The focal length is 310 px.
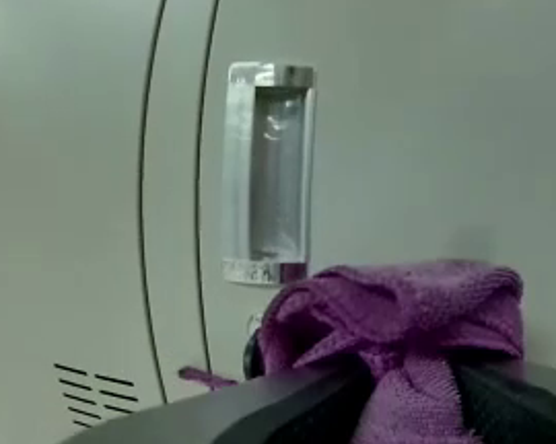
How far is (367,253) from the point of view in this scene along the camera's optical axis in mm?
149

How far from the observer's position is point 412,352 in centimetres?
8.1

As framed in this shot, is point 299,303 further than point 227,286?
No

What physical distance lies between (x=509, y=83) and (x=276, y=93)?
0.12 m

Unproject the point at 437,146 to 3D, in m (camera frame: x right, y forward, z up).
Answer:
(0.076, 0.135, 0.038)

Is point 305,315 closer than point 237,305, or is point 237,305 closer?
point 305,315

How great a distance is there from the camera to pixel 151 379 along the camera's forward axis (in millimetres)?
186

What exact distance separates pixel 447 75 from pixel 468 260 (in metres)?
0.10

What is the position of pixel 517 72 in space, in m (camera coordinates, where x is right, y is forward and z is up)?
(0.120, 0.119, 0.082)

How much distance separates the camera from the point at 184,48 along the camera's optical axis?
156 millimetres

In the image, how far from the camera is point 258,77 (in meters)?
0.15

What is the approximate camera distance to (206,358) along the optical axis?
175 mm

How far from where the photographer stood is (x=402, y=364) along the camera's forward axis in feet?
0.27

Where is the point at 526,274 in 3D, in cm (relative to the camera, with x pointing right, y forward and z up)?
(13.2, 13.2, -3.2)

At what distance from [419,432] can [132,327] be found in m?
0.16

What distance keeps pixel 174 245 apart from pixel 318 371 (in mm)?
108

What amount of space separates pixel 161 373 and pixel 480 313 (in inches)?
6.95

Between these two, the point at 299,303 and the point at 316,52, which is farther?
the point at 316,52

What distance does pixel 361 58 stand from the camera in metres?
0.14

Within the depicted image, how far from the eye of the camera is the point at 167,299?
174 mm

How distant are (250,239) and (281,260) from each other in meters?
0.02
